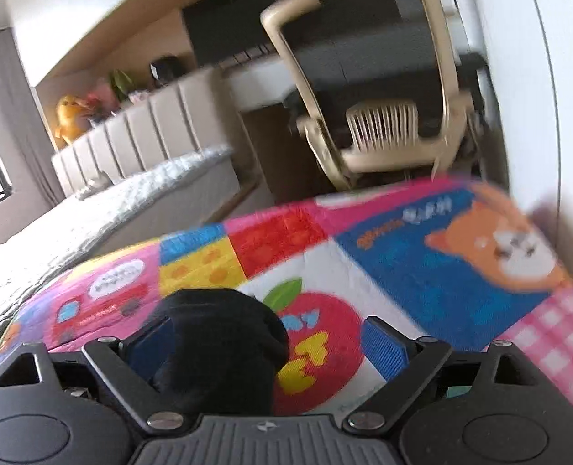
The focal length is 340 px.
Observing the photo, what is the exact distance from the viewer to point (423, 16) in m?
0.652

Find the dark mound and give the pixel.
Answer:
(222, 341)

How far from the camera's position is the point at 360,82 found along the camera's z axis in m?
0.856

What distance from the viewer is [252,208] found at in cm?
136.4

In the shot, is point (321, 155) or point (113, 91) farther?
point (113, 91)

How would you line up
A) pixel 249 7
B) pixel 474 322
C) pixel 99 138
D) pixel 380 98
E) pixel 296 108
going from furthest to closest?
1. pixel 99 138
2. pixel 249 7
3. pixel 296 108
4. pixel 380 98
5. pixel 474 322

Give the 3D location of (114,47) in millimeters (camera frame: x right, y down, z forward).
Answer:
(-1110, -1240, 1824)

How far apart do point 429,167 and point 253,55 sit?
3.492ft

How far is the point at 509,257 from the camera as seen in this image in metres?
0.236

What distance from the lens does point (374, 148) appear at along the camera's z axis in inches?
34.13

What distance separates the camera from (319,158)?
946 millimetres

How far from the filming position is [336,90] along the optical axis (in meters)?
0.894

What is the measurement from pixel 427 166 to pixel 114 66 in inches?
82.97

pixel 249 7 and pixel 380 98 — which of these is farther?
pixel 249 7

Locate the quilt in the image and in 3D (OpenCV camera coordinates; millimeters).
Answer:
(468, 277), at (139, 33, 234)

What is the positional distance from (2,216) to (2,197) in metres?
0.162

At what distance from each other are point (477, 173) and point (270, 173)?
0.854 m

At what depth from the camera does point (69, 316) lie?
0.366m

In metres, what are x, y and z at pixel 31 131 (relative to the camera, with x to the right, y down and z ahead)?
(-2.126, -0.881, 2.217)
